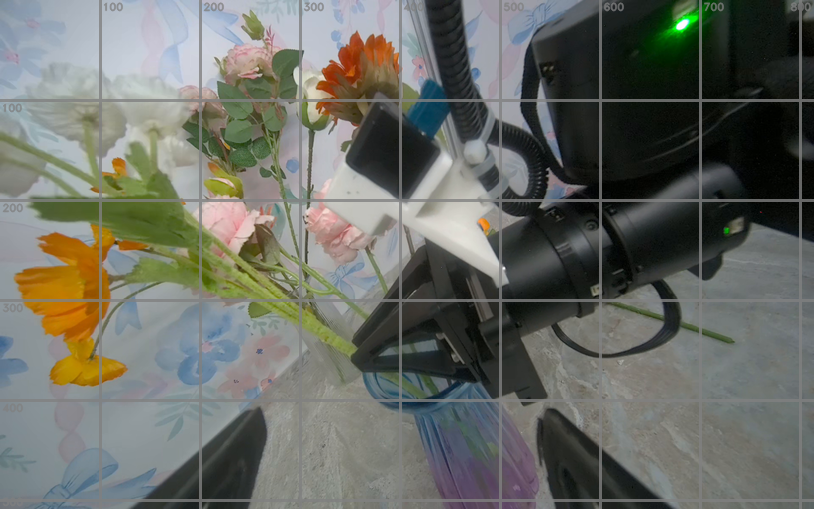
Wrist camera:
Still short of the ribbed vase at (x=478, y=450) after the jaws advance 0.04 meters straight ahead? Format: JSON {"answer": true}
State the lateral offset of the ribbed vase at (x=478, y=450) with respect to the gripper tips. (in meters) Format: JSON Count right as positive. {"right_m": 0.067}
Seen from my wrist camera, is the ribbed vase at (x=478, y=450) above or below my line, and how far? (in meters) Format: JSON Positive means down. {"down_m": 0.151}
